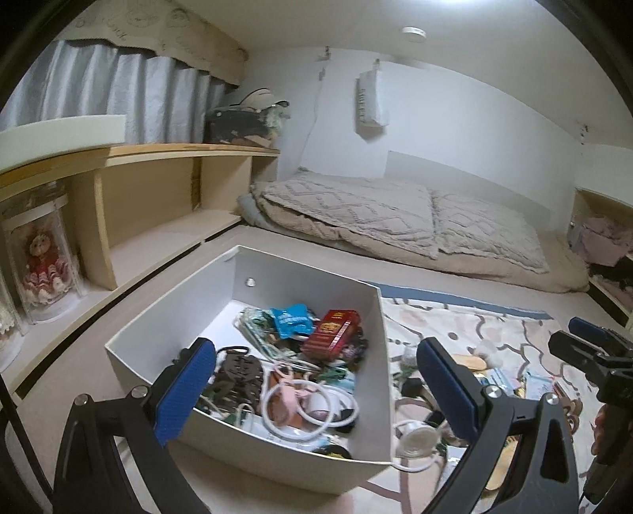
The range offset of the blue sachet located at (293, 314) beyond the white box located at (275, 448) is 0.253 metres.
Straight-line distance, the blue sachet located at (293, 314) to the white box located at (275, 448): 0.259 metres.
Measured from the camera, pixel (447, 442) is 0.224 metres away.
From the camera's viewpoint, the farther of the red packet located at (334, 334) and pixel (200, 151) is pixel (200, 151).
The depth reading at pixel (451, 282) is 0.749 metres.
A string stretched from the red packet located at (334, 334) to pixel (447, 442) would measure 0.226 metres.
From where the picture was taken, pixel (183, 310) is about 0.285 metres away.
